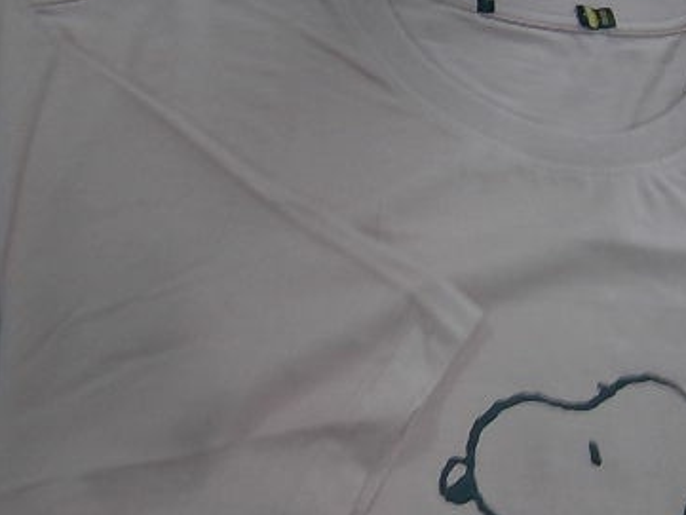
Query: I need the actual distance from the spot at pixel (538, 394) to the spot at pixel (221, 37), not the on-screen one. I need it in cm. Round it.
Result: 18cm
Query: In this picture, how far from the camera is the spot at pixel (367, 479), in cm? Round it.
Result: 29cm
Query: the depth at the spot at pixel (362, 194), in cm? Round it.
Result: 33cm
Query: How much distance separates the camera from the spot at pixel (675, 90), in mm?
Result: 389mm
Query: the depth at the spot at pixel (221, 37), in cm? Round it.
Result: 34cm
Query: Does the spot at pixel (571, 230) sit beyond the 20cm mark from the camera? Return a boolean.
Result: true
